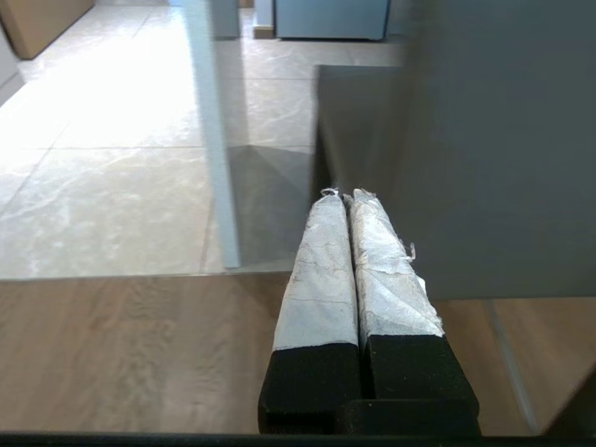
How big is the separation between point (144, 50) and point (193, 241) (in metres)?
1.492

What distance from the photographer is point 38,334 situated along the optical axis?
3.052 feet

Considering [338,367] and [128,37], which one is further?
[128,37]

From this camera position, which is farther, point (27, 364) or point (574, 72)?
point (27, 364)

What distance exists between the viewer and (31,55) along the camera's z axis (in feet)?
6.686

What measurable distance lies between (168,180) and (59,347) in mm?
618

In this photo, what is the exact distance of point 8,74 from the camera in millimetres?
1731

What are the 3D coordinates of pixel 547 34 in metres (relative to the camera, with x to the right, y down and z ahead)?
(0.121, -0.092, 0.193)

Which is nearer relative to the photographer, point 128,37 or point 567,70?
point 567,70

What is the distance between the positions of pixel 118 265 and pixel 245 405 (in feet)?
1.706

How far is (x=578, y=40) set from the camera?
0.639ft

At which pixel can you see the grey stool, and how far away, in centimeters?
(532, 156), 24.2 centimeters

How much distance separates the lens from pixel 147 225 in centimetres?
119.7

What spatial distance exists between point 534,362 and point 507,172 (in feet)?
2.794

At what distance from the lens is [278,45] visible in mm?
2271

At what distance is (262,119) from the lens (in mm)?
1666

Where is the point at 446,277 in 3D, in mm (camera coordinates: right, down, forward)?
(120, 44, 323)

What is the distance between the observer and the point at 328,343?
8.1cm
